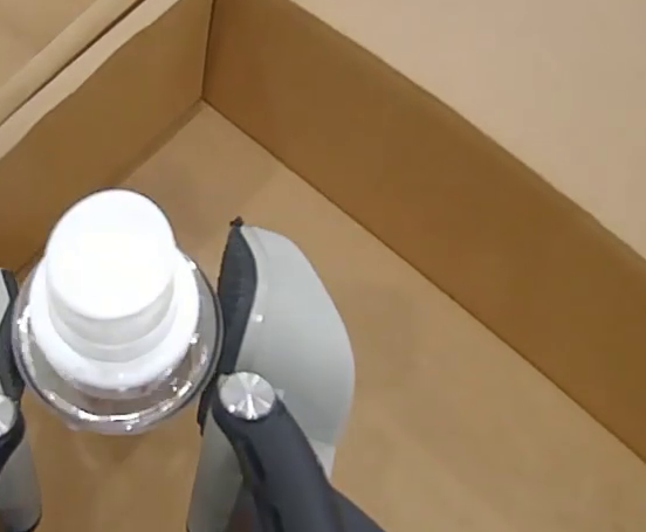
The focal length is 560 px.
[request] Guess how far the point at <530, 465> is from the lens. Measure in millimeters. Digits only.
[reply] 215
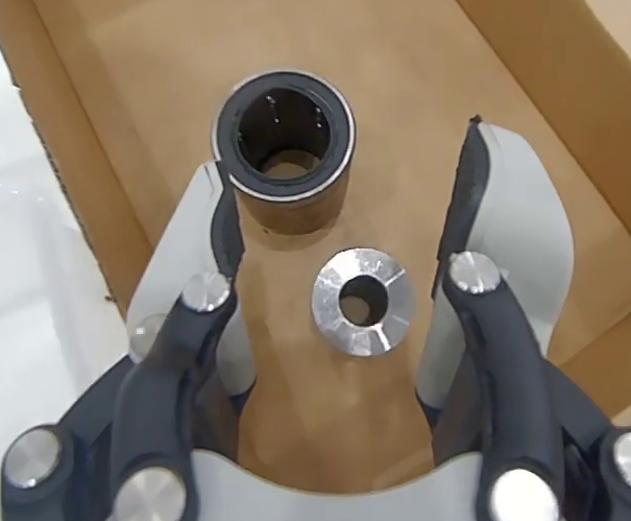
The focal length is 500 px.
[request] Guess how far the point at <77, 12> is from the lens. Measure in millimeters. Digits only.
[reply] 256
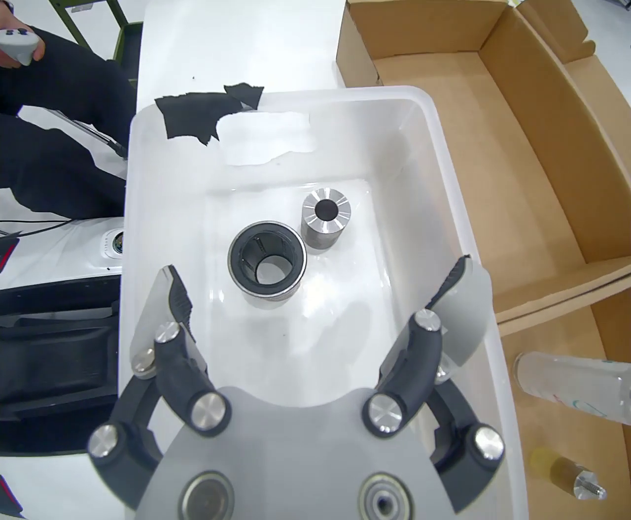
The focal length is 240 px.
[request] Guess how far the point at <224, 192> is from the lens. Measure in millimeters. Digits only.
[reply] 236
